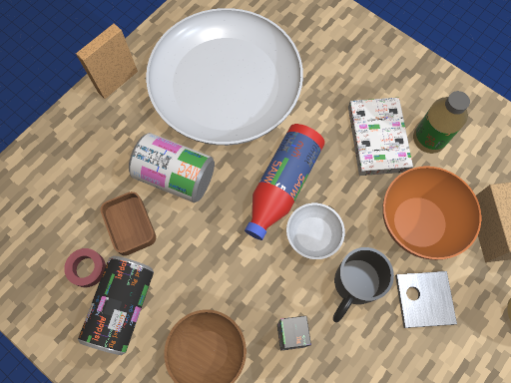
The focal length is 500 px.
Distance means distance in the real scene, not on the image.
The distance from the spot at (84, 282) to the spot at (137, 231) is 104 millimeters.
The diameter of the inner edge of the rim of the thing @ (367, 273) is 64 millimeters.
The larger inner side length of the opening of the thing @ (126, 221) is 80 millimeters.
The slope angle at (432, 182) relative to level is 62°.
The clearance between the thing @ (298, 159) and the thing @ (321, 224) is 5 millimeters.
